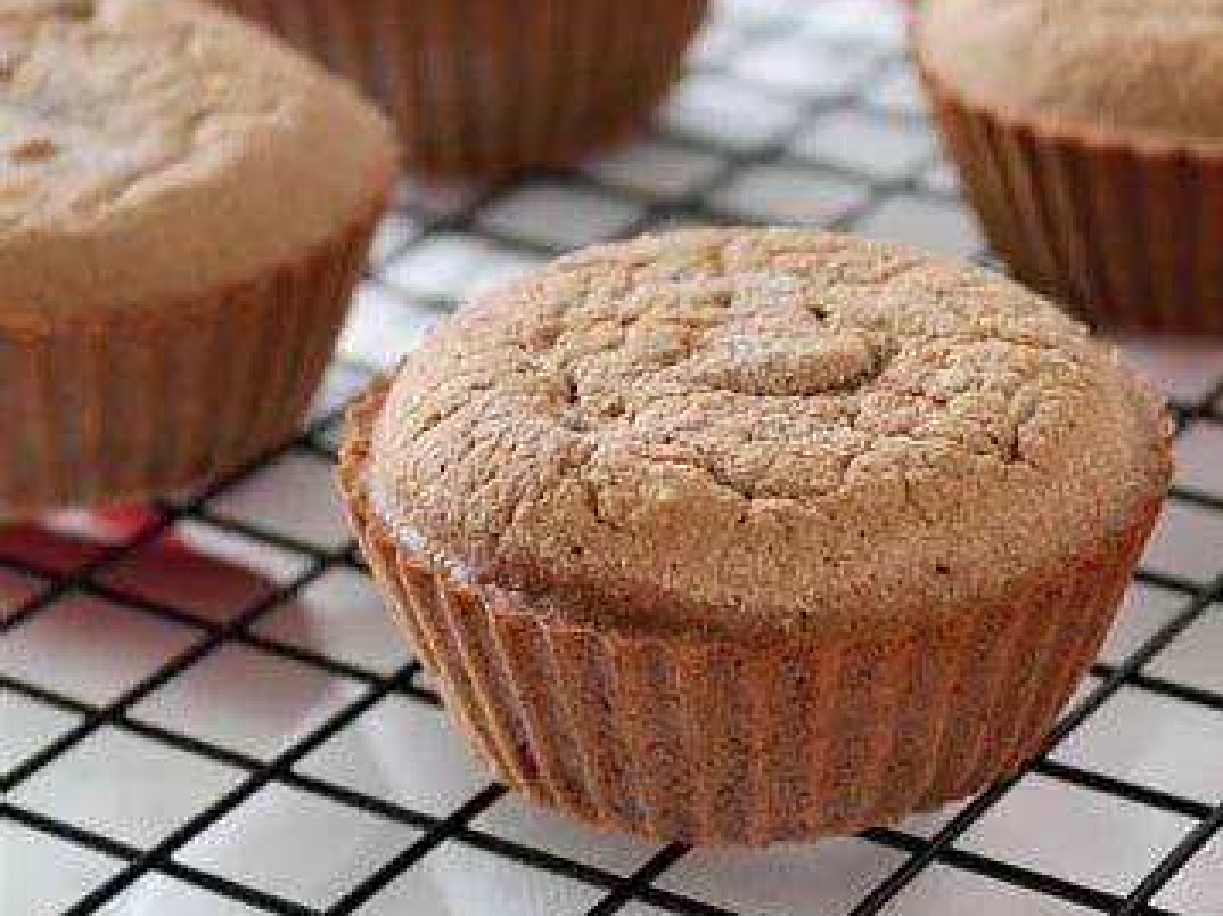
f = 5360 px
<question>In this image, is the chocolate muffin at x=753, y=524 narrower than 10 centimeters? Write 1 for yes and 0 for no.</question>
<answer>1</answer>
